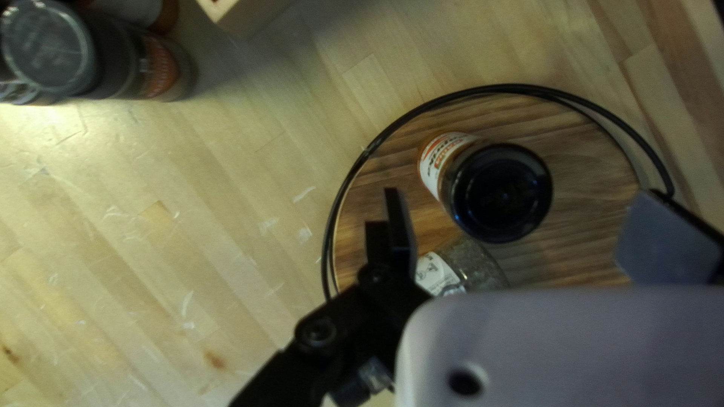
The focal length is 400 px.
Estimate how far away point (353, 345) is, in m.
0.098
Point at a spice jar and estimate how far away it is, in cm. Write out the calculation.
Location: (486, 178)
Edges: (471, 235), (493, 144)
Apparent span = √((493 − 471)² + (235 − 144)²) = 94 px
Real span ≈ 4.0 cm
Depth = focal length × real span / apparent span = 400 × 4.0 / 94 = 17.0 cm
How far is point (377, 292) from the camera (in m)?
0.099
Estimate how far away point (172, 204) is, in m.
0.307
